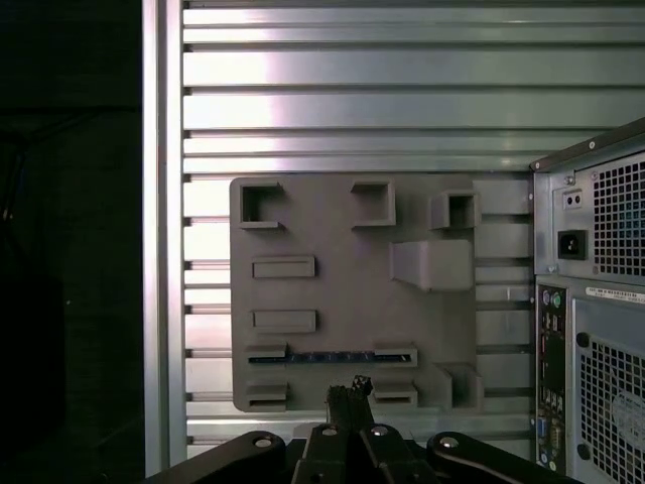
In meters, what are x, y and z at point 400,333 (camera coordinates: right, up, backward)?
(0.069, -0.077, -0.355)

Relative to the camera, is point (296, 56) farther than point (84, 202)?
No

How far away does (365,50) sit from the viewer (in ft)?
1.19

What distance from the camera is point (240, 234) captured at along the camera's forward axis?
13.96 inches

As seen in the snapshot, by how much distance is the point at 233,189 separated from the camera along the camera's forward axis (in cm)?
34.9

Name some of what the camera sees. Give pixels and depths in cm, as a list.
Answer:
- grey tray (334, 301): 35.4 cm

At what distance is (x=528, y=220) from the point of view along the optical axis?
0.36 m

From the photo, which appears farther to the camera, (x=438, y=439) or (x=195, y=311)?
(x=195, y=311)

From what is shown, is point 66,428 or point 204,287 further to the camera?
point 66,428

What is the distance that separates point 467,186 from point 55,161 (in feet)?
4.12

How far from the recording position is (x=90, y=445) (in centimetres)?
116.7

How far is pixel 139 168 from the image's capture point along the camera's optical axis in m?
1.17

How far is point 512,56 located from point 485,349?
0.27 m

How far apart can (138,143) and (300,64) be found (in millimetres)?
977

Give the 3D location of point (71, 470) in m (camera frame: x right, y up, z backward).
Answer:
(-0.744, -0.662, -1.165)

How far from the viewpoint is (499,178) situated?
363 mm

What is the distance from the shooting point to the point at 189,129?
36.3 cm

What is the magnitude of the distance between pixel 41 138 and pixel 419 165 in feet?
3.95
